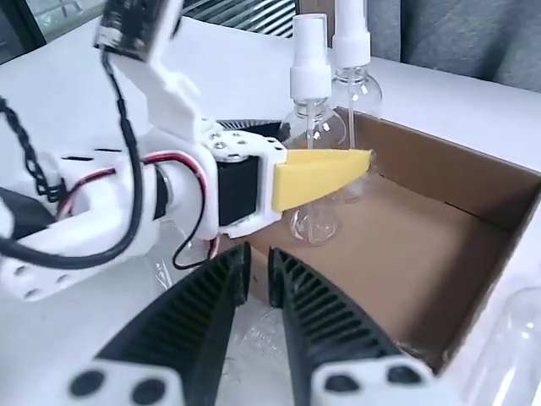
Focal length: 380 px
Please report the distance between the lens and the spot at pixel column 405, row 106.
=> Approximately 0.431 m
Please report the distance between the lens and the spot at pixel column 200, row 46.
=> Approximately 0.600 m
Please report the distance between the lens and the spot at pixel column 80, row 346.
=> Approximately 0.248 m
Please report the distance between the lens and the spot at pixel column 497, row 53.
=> Approximately 0.437 m
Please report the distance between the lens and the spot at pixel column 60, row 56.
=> Approximately 0.609 m
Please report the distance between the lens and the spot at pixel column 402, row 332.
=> Approximately 0.239 m
